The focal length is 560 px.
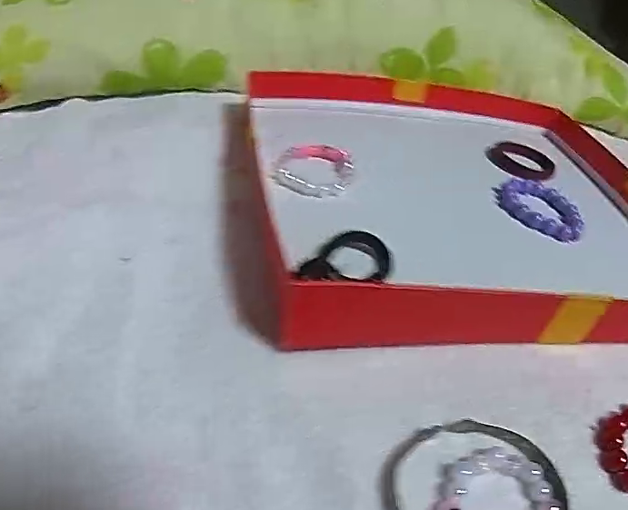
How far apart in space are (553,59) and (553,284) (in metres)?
0.343

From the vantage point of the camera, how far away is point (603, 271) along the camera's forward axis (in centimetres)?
29.0

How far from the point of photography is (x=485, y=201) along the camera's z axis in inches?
12.96

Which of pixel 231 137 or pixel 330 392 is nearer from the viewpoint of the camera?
pixel 330 392

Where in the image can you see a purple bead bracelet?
(540,209)

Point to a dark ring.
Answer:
(521, 160)

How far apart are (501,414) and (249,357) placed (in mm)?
100

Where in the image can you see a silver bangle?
(476, 504)

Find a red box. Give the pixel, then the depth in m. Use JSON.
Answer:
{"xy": [513, 321], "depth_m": 0.220}

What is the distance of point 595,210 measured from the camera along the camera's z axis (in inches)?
13.98

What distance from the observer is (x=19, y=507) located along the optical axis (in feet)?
0.490

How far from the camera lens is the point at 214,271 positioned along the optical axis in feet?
0.837

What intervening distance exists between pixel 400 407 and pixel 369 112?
11.01 inches

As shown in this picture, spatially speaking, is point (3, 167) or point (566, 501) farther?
point (3, 167)

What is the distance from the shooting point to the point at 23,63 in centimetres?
40.3

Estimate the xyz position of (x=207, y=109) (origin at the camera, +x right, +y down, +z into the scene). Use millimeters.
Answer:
(-84, -117, 423)

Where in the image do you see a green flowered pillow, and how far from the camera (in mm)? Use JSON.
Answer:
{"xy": [233, 22], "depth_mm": 439}

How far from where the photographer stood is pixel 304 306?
200mm

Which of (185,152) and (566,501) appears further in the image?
(185,152)

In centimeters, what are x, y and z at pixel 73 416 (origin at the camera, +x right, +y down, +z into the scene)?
(-8.7, 5.2, 18.0)

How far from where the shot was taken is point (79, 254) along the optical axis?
257 mm

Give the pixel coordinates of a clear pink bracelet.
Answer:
[316, 170]

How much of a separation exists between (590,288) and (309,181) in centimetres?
16.5
